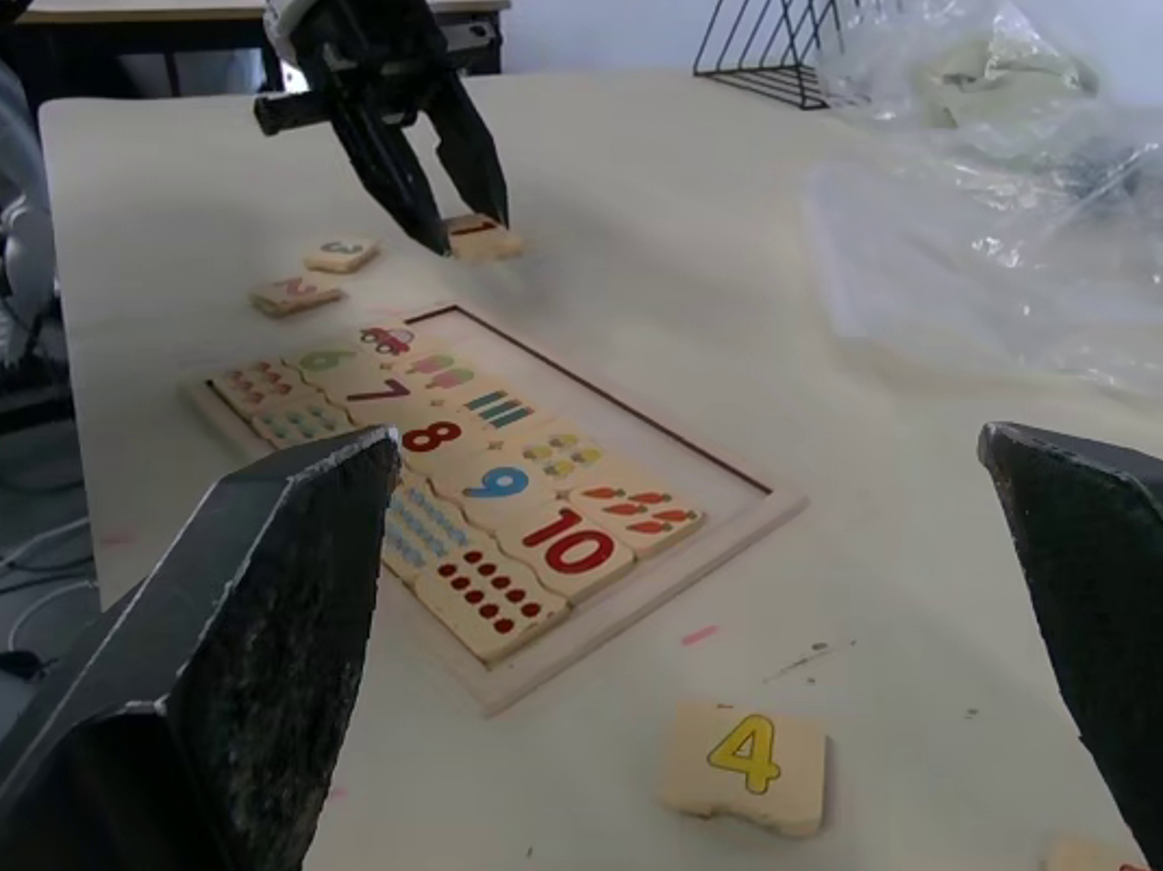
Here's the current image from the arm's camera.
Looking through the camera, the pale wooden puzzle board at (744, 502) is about 10.8 inches away.
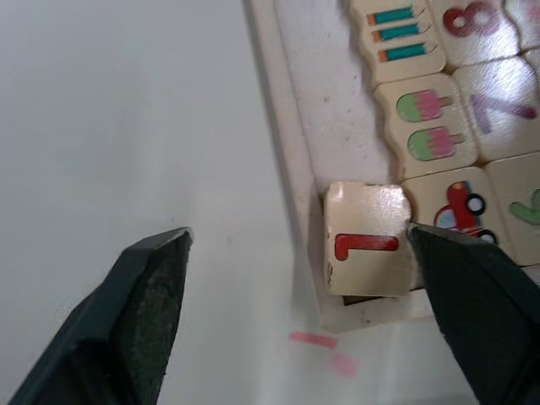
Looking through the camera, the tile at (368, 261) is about 4.2 inches away.
